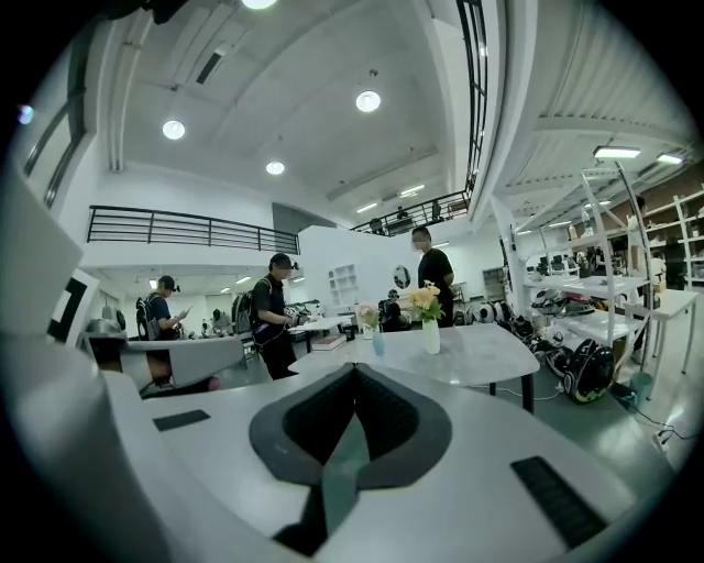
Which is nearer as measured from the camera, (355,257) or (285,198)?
(355,257)

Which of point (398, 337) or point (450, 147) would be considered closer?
point (398, 337)

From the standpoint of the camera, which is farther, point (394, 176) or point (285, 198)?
point (394, 176)

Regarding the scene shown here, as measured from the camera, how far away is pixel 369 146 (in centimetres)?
481.6

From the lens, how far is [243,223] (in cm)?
423.8

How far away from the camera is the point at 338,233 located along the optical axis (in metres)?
4.91

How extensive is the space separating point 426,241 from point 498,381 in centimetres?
158.9

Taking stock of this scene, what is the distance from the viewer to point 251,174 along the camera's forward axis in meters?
4.47

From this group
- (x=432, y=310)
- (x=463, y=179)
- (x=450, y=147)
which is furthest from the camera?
(x=463, y=179)

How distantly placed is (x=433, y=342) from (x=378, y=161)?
23.349 ft

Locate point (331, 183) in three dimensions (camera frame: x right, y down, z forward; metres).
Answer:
(-1.051, -4.386, 6.527)

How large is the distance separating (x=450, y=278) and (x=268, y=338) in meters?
1.80

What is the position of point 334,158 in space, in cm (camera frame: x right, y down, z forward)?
(-75.4, -452.2, 514.4)

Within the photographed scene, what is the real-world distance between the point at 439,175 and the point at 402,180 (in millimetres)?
1873

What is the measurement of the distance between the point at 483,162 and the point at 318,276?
16.203ft

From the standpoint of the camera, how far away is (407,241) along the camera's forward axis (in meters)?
4.13

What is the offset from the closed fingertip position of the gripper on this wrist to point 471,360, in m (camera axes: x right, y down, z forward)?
(0.467, 0.252, 0.443)

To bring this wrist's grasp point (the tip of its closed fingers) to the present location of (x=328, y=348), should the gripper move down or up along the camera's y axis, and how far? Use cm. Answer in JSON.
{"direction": "down", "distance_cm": 34.8}

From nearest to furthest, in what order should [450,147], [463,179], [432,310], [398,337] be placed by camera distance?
[432,310] < [398,337] < [450,147] < [463,179]

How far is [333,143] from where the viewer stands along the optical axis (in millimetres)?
4426

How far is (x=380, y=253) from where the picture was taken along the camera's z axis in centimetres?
436.2

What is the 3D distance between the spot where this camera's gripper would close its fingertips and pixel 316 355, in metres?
0.99

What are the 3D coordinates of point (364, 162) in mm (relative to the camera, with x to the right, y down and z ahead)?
(342, -4726, 5590)

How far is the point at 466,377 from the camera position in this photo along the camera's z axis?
45.0cm

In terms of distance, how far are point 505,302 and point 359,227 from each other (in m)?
5.52

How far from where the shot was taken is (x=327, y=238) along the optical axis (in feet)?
16.68

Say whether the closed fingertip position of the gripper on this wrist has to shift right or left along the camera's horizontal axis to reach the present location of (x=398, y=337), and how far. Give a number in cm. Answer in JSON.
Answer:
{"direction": "right", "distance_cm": 30.0}
